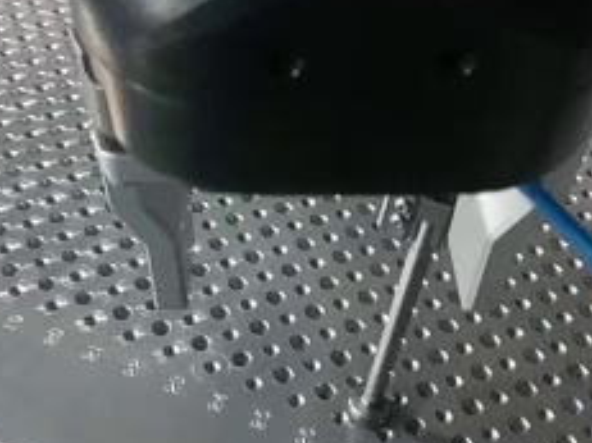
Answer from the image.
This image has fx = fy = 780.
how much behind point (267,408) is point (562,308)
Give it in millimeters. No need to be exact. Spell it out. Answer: Fifty-nine millimetres
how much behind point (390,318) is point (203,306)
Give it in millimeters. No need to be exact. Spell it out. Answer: Seventy-four millimetres
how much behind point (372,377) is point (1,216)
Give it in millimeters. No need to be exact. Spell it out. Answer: Seventy-six millimetres
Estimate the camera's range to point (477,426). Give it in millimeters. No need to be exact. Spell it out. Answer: Three hundred twenty-nine millimetres
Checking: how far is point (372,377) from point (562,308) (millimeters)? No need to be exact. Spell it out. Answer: One hundred twenty-three millimetres
